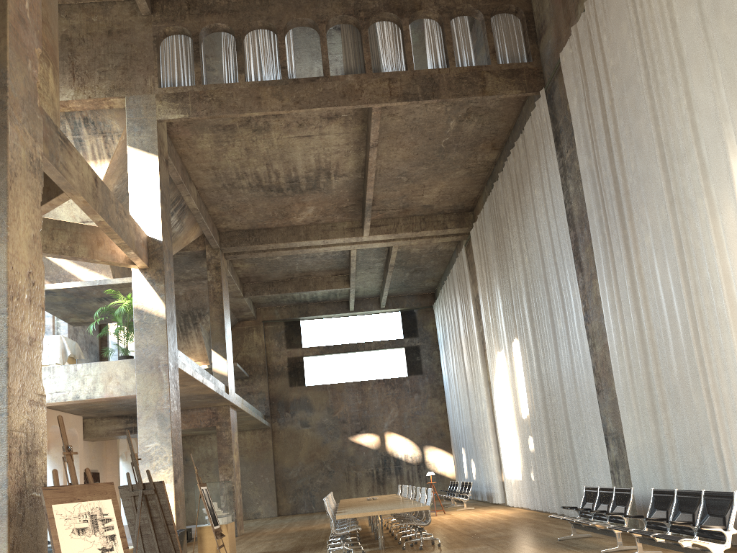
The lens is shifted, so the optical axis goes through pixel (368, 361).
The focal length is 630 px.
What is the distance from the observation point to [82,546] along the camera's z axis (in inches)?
189

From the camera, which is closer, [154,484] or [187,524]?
[154,484]

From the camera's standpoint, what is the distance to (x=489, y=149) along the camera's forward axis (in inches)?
648

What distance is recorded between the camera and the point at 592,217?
36.3 ft

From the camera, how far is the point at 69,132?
1326 centimetres

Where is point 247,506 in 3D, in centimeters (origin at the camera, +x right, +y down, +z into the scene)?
(-522, 625, 2738)

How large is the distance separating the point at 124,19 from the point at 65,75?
1694mm

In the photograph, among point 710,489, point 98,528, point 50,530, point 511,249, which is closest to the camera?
point 50,530

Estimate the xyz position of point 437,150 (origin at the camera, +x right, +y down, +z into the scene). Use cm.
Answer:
(177, -543, 1626)

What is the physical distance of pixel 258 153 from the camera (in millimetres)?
15508

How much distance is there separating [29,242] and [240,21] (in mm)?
9831

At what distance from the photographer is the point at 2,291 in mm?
4991

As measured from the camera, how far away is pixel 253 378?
28386 mm

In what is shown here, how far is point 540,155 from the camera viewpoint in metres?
13.4

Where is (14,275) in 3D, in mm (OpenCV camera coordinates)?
(-2862, -701, 5118)

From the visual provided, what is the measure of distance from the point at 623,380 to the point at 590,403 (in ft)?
5.11

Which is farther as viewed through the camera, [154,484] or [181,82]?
[181,82]

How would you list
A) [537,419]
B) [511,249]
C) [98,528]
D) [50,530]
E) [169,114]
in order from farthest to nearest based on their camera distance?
[511,249]
[537,419]
[169,114]
[98,528]
[50,530]

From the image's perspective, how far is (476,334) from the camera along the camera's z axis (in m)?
20.9

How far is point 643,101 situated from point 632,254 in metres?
2.22

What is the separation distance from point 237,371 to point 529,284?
14936mm

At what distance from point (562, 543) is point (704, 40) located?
7.23 metres

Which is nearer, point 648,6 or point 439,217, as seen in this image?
point 648,6
